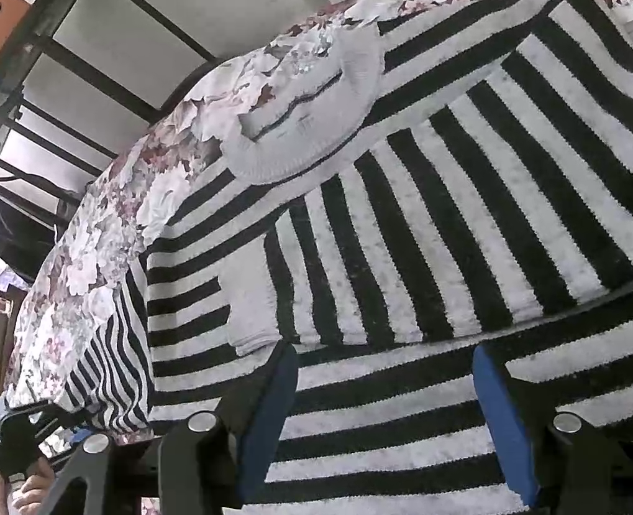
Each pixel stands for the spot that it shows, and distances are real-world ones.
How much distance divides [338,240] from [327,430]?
0.11 meters

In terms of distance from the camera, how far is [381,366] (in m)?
0.19

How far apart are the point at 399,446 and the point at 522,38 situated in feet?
0.78

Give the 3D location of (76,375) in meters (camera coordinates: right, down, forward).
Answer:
(-0.340, 0.158, 0.436)

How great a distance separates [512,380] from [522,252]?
0.09m

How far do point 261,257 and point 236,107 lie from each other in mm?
171

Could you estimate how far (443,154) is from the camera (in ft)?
0.67

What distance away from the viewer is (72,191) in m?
1.17

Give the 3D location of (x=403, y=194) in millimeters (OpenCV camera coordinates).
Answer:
(50, -37, 215)

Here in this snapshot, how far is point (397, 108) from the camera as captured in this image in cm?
22.7

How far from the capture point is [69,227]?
594 millimetres

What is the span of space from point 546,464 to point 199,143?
39.9 cm

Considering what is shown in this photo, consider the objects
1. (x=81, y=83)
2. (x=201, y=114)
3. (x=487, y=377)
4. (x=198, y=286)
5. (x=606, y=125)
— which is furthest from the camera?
(x=81, y=83)

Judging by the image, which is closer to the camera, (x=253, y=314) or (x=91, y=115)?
(x=253, y=314)

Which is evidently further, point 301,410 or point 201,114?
point 201,114

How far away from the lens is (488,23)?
188mm

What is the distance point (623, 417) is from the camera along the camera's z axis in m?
0.10

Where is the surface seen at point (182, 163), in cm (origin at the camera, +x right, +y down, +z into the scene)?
(-15.0, -10.0, 39.6)

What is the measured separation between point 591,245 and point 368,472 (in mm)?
153

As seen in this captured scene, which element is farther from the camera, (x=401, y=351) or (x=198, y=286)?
(x=198, y=286)

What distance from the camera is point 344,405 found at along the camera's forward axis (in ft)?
0.65

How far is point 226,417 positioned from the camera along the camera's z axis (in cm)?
8.4

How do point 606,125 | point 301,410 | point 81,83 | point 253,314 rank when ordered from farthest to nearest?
point 81,83 > point 253,314 > point 301,410 > point 606,125
